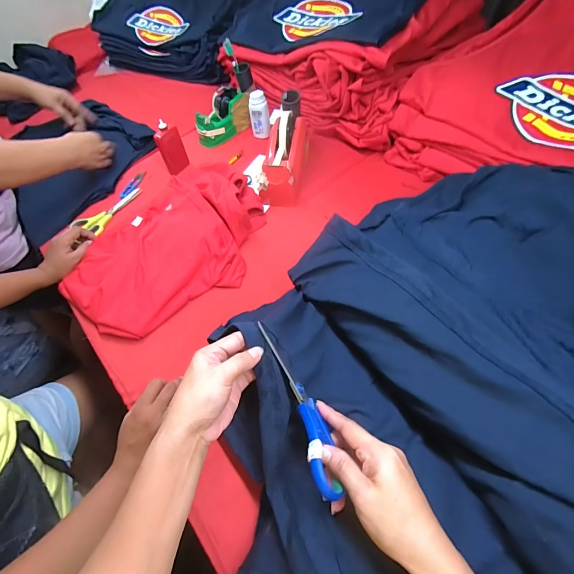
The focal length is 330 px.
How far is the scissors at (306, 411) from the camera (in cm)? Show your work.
Edges: (260, 321), (325, 500)
Actual size across the line of sight ≈ 19.2 cm
Size in the image = √((325 - 260)² + (500 - 321)²) = 190 px
Distance from the camera = focal length × actual size / size in the image = 330 × 19.2 / 190 = 33.3 cm
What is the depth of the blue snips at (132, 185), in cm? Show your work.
Edges: (145, 172), (120, 198)
Actual size across the line of sight ≈ 8.9 cm
Size in the image = √((145 - 120)² + (198 - 172)²) = 36 px
Distance from the camera = focal length × actual size / size in the image = 330 × 8.9 / 36 = 81.6 cm
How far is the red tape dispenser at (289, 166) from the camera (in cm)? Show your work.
Edges: (297, 117), (279, 206)
Actual size across the line of sight ≈ 18.8 cm
Size in the image = √((297 - 279)² + (206 - 117)²) = 91 px
Distance from the camera = focal length × actual size / size in the image = 330 × 18.8 / 91 = 68.2 cm
